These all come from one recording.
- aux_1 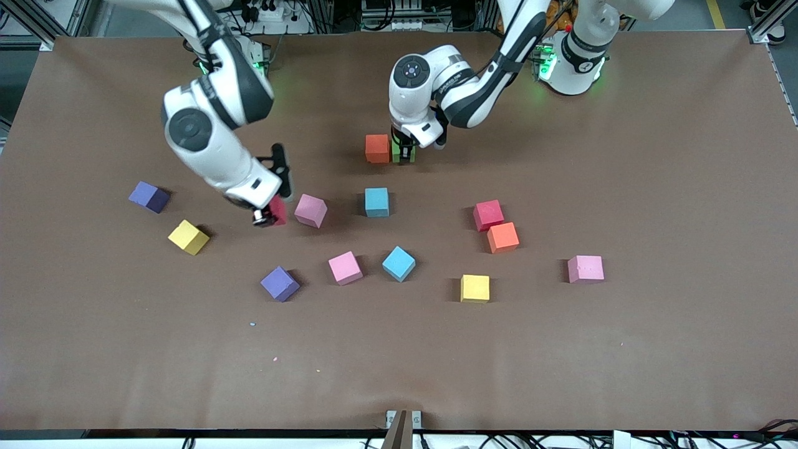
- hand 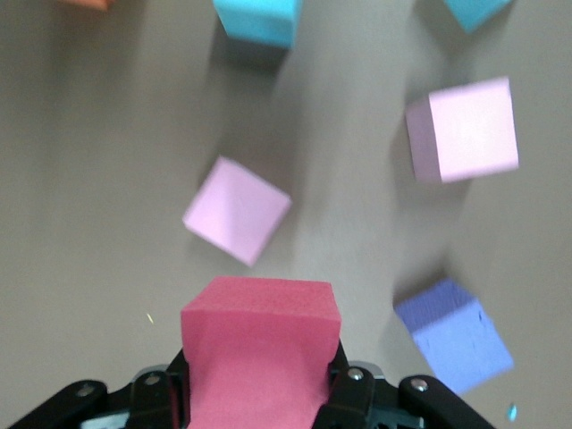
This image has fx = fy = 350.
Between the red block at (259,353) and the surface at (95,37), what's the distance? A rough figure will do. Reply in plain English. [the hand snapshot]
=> The estimated distance from the surface at (95,37) to the red block at (259,353) is 33 cm.
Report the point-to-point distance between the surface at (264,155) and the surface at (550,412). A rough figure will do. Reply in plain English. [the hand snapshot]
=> As the crow flies, the surface at (264,155) to the surface at (550,412) is 38 cm.
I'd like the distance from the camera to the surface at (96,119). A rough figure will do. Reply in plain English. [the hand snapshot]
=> The distance from the camera to the surface at (96,119) is 32 cm.
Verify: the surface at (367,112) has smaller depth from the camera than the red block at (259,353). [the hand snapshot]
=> no
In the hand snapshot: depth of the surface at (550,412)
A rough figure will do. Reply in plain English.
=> The surface at (550,412) appears at a camera distance of 34 cm.
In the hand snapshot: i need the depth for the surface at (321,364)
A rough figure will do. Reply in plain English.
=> The distance from the camera to the surface at (321,364) is 12 cm.
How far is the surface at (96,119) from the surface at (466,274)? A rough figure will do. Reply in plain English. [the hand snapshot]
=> A string stretched from the surface at (96,119) to the surface at (466,274) would measure 38 cm.
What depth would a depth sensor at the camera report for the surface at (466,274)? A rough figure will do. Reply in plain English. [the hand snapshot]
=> Measured from the camera, the surface at (466,274) is 33 cm away.
